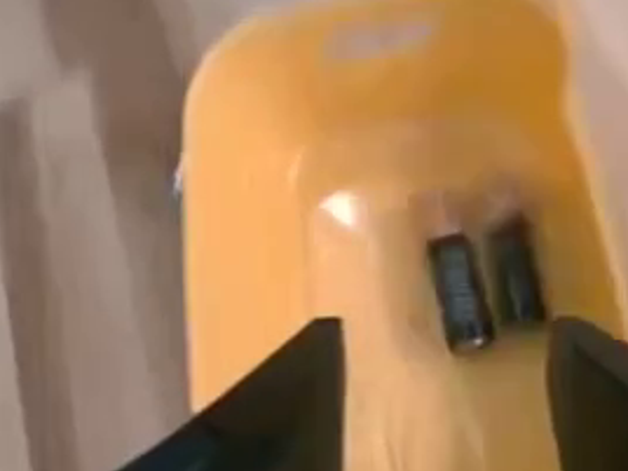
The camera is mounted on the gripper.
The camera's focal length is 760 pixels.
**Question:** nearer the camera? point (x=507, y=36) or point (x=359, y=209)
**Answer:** point (x=507, y=36)

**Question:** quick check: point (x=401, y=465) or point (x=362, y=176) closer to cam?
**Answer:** point (x=401, y=465)

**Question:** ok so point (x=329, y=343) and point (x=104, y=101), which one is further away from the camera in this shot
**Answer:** point (x=104, y=101)

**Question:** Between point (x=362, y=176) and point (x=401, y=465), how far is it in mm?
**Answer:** 93 mm

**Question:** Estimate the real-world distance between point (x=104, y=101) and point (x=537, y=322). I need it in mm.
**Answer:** 178 mm

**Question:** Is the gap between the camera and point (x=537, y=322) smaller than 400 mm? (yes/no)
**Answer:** yes

